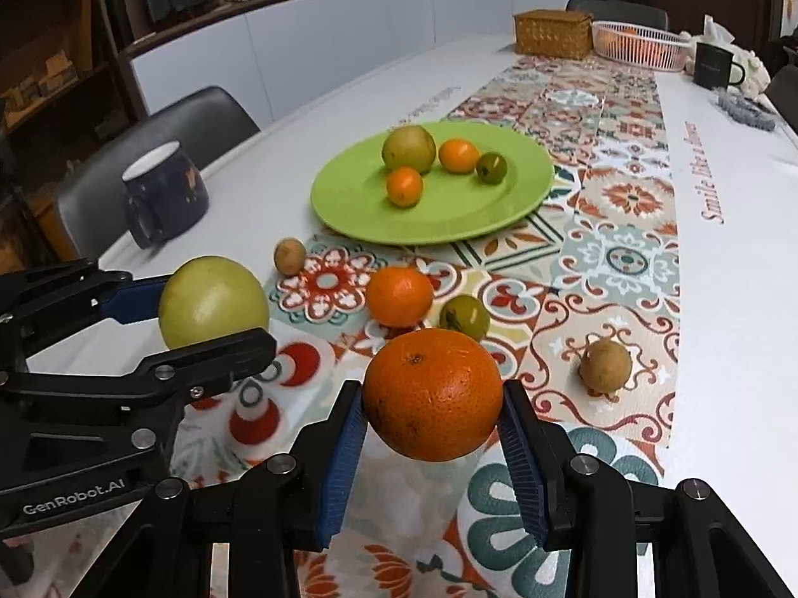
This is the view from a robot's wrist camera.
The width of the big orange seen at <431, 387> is 0.039 m.
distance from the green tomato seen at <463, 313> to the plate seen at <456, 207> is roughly 0.136 m
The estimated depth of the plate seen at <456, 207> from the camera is 0.321 m.
